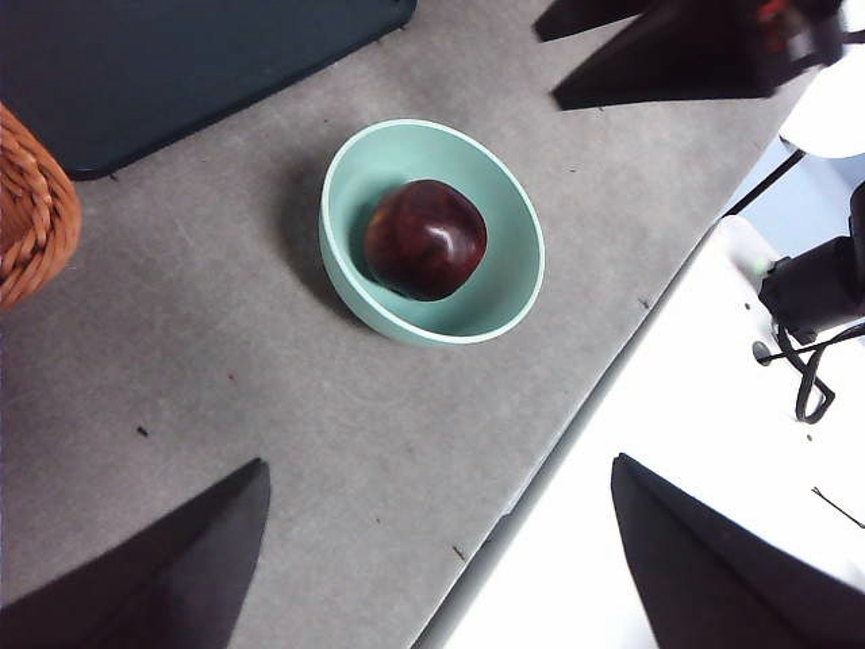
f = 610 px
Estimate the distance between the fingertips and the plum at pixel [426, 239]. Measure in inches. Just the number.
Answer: 7.4
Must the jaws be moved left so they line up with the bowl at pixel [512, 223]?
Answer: No.
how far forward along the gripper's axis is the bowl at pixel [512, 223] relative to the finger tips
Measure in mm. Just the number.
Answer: 231
